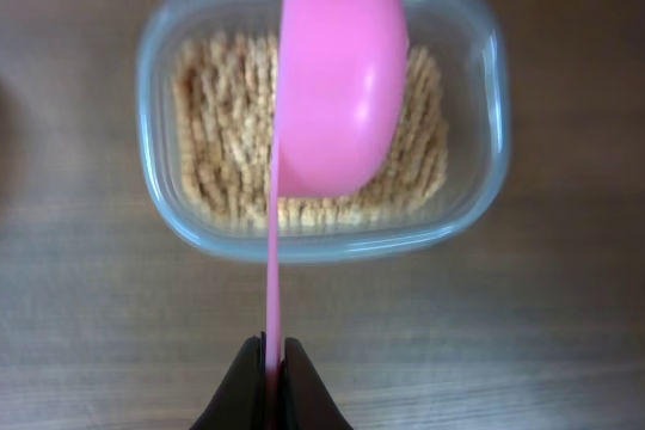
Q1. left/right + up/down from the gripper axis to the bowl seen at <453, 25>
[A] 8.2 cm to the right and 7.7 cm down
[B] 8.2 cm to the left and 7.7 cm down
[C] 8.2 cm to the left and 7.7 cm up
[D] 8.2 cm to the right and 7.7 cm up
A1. D

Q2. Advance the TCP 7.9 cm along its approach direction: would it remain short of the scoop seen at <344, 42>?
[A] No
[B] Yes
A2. A

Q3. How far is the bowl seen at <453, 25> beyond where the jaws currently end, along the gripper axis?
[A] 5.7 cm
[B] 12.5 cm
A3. B

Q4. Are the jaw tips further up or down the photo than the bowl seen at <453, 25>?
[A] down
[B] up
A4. A

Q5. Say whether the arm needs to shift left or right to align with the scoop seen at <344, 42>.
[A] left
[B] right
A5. B

